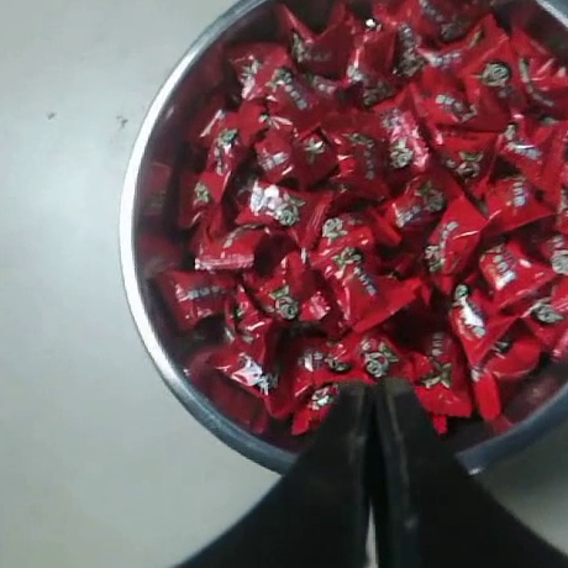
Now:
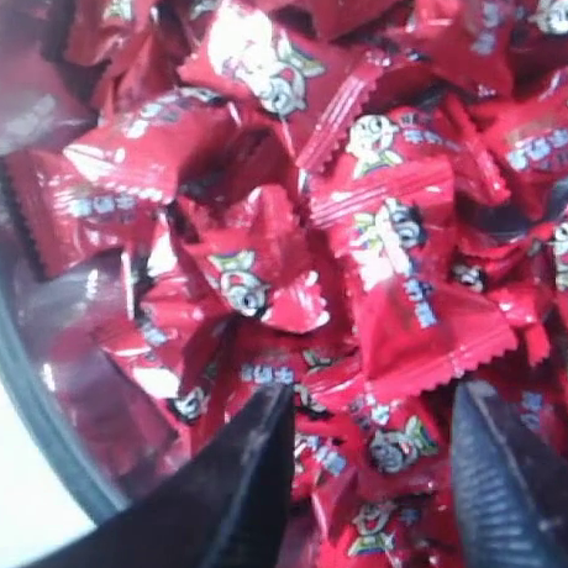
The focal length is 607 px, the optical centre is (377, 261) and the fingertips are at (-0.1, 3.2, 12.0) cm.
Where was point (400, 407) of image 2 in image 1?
[373, 338]
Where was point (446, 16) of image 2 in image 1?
[351, 168]
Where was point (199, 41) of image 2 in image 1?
[243, 205]
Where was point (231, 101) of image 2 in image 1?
[265, 226]
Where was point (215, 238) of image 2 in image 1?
[269, 285]
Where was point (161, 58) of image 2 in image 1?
[225, 217]
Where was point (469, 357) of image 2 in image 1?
[396, 306]
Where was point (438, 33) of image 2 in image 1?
[351, 176]
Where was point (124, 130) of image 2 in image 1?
[221, 245]
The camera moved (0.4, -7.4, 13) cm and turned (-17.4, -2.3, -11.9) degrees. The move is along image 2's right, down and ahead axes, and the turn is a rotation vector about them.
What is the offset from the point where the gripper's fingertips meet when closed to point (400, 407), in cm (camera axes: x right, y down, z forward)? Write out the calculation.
In image 1: (373, 338)
Lens distortion: small
With the camera's turn undone = (373, 338) rotated by (17.4, 2.3, 11.9) degrees = (401, 153)
Disparity in y = 153 - 407 = -254 px
Pixels from centre = 153 - 261 = -108 px
Depth = (focal length * move down - pixels from centre * move ahead) / disparity = (607 * (-7.4) - (-108) * 13) / (-254) = (-4491.8 - (-1404)) / (-254) = -3087.8 / (-254) = 12.2 cm
Right of the camera = (x - centre x) * depth / focal length = (400 - 377) * 12.2 / 607 = 0.5 cm
Down from the camera = (y - centre y) * depth / focal length = (407 - 261) * 12.2 / 607 = 2.9 cm
From the fingertips = (right, down, depth) - fingertips = (0.5, 2.9, 12.2) - (-0.1, 3.2, 12.0) = (0.6, -0.3, 0.2) cm
Between the fingers? yes
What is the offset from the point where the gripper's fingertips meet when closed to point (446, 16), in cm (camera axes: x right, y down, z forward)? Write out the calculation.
In image 1: (351, 168)
Lens distortion: too large to triangulate
Depth: about 11.0 cm
Right of the camera = (x - centre x) * depth / focal length = (446 - 377) * 11.0 / 607 = 1.3 cm
Down from the camera = (y - centre y) * depth / focal length = (16 - 261) * 11.0 / 607 = -4.4 cm
From the fingertips = (right, down, depth) - fingertips = (1.3, -4.4, 11.0) - (-0.1, 3.2, 12.0) = (1.4, -7.6, -1.0) cm
Between the fingers? no
